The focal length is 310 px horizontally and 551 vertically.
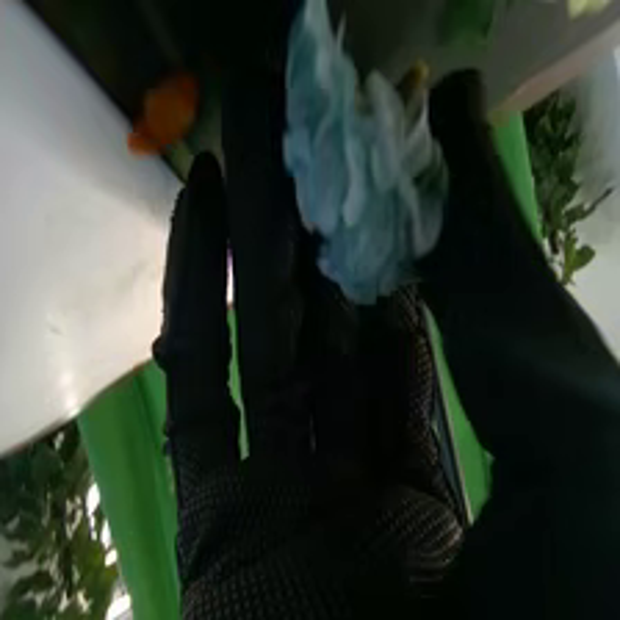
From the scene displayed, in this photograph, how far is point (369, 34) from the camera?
0.10 meters

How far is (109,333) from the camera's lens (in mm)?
217

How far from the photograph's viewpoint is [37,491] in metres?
2.25

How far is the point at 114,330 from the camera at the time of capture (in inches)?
8.52
